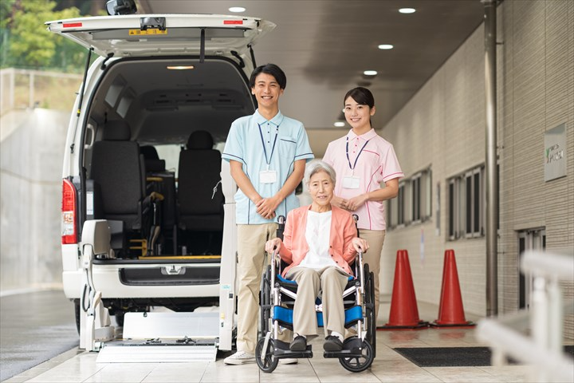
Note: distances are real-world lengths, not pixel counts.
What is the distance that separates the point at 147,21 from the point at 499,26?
4.96 meters

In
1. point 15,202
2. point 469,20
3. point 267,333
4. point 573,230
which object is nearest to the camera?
point 267,333

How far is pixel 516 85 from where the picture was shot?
8297 millimetres

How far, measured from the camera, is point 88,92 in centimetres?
550

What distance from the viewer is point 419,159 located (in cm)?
1399

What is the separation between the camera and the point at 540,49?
294 inches

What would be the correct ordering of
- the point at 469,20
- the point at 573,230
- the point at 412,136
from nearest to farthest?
the point at 573,230, the point at 469,20, the point at 412,136

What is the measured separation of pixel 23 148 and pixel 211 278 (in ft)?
52.9

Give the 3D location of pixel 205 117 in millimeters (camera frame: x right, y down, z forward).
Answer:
(-677, -611, 7246)

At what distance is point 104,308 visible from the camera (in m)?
5.46

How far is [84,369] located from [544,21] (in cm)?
484

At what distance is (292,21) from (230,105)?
2920mm

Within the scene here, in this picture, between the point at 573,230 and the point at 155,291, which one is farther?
the point at 573,230

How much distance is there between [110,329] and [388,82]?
28.4ft

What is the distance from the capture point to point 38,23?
20688 millimetres

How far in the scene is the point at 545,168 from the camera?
24.0ft

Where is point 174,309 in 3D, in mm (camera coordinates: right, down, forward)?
(-798, 831, 6188)

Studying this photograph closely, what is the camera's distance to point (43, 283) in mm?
20188

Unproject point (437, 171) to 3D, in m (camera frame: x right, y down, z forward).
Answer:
(2.12, -0.28, 12.37)

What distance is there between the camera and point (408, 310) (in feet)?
25.3

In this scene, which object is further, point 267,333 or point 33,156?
point 33,156

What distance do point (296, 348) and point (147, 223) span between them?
7.91 ft

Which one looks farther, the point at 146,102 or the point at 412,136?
the point at 412,136
